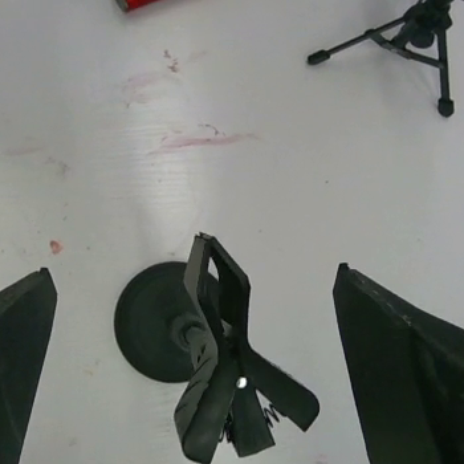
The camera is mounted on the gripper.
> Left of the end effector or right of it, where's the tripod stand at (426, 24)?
Right
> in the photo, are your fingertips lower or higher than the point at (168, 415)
Higher
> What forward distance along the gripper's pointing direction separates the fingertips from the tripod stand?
14.0 in
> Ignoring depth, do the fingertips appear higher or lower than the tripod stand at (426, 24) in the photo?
Lower
